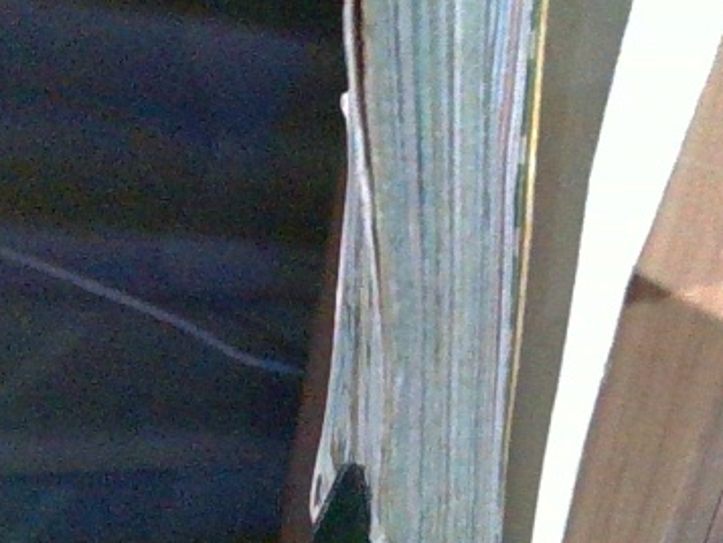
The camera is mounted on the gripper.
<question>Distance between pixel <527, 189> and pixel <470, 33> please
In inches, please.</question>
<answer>0.5</answer>
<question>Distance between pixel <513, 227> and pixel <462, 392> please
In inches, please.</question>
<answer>0.5</answer>
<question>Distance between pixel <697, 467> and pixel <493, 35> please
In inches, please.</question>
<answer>9.0</answer>
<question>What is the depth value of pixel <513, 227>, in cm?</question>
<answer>6.5</answer>
